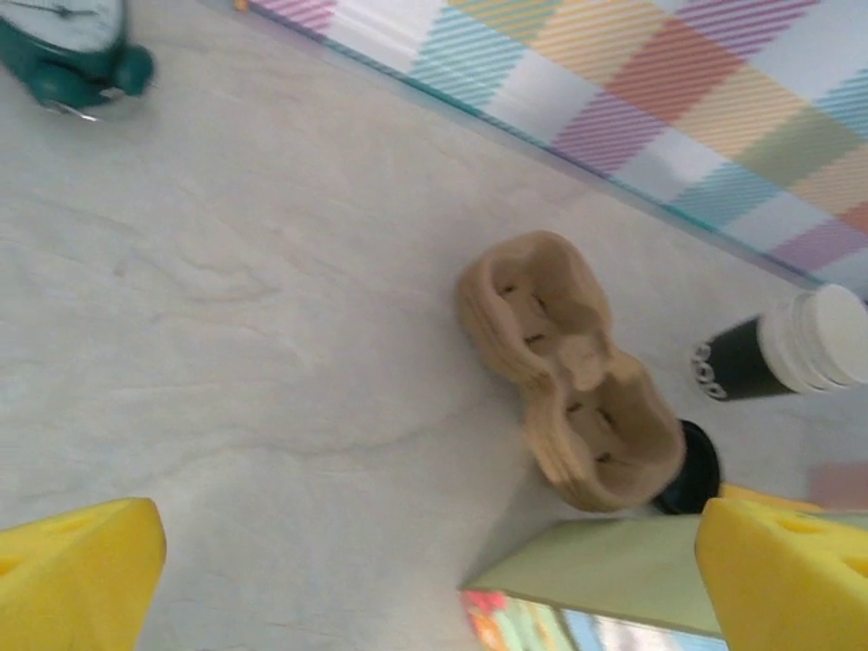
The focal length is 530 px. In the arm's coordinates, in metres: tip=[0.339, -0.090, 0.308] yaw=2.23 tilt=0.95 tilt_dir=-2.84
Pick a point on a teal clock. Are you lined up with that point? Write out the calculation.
Teal clock: pixel (68, 48)
Going straight down, the gripper lands at: (226, 552)
Gap right in the image ~ -0.146 m
Gap up in the image ~ 0.302 m
Image right, in the arm's axes = (cos(yaw), sin(yaw)) = (cos(2.23), sin(2.23)) = (-0.612, 0.790)
Image up, in the arm's axes = (-sin(yaw), cos(yaw)) = (-0.790, -0.612)
Move = gap right * image right + gap up * image up = -0.146 * (-0.612, 0.790) + 0.302 * (-0.790, -0.612) = (-0.149, -0.300) m
Target = tip + move = (0.339, -0.090) + (-0.149, -0.300) = (0.190, -0.390) m
Length of the move = sqrt((-0.149)**2 + (-0.300)**2) = 0.335 m
Lined up (within 0.02 m)? 0.335 >= 0.02, so no
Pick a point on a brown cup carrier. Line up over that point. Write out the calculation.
Brown cup carrier: pixel (570, 373)
Going straight down, the gripper lands at: (226, 552)
Gap right in the image ~ 0.213 m
Gap up in the image ~ 0.118 m
Image right, in the arm's axes = (cos(yaw), sin(yaw)) = (cos(2.23), sin(2.23)) = (-0.612, 0.790)
Image up, in the arm's axes = (-sin(yaw), cos(yaw)) = (-0.790, -0.612)
Move = gap right * image right + gap up * image up = 0.213 * (-0.612, 0.790) + 0.118 * (-0.790, -0.612) = (-0.224, 0.096) m
Target = tip + move = (0.339, -0.090) + (-0.224, 0.096) = (0.115, 0.006) m
Length of the move = sqrt((-0.224)**2 + 0.096**2) = 0.244 m
Lined up already (within 0.02 m)? 0.244 >= 0.02, so no
